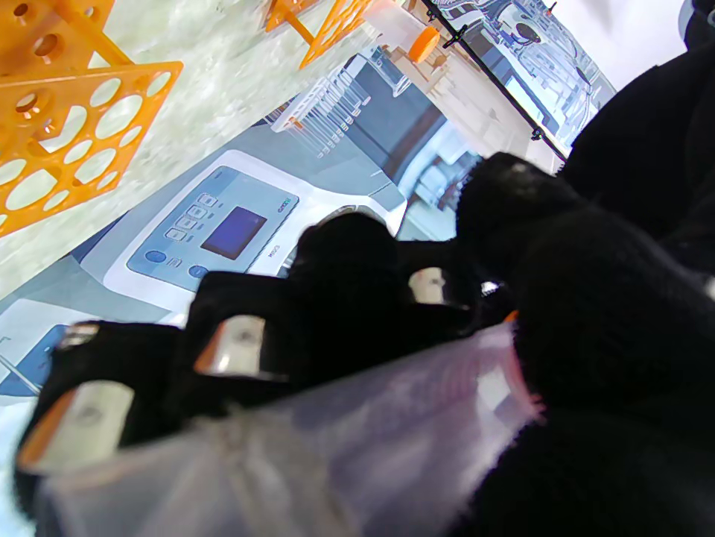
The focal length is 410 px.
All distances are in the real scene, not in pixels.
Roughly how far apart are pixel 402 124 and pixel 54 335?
1084mm

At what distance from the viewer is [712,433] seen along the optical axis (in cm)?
5.2

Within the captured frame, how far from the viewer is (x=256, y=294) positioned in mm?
81

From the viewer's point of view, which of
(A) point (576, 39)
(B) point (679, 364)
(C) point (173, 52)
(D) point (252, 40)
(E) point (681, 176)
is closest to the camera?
(B) point (679, 364)

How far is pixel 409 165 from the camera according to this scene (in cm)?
126.1

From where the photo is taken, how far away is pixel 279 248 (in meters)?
0.795

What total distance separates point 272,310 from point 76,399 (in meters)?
0.038

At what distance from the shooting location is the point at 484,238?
0.270ft

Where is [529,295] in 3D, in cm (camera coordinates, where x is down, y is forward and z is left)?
(0.4, 6.8, -2.7)

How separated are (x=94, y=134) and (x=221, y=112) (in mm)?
331

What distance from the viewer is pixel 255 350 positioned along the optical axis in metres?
0.073

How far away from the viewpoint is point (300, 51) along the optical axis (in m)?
0.549

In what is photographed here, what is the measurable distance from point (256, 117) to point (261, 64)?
0.175 m

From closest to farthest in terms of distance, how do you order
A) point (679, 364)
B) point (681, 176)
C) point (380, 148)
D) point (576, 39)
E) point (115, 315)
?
point (679, 364)
point (681, 176)
point (115, 315)
point (380, 148)
point (576, 39)

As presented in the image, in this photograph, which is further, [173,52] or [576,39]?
[576,39]

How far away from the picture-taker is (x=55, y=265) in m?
0.527

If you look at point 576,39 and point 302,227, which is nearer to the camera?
point 302,227

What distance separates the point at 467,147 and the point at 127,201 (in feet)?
3.766

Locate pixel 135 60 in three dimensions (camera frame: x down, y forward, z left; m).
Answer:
(-0.141, 0.260, 0.150)

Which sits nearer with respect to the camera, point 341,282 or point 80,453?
point 80,453

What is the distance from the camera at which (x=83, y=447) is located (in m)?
0.059

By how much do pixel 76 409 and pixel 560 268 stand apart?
3.18 inches

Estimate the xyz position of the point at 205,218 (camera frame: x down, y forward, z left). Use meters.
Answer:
(-0.093, 0.722, 0.280)
